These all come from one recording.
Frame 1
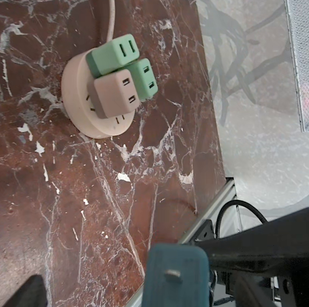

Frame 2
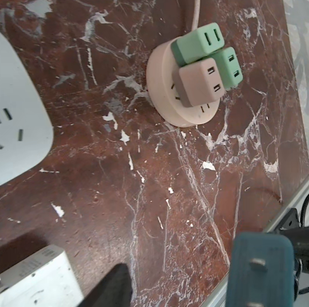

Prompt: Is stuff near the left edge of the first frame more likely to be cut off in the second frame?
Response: no

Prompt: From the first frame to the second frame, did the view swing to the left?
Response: yes

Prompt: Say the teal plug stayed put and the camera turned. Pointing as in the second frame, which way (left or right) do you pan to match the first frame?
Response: right

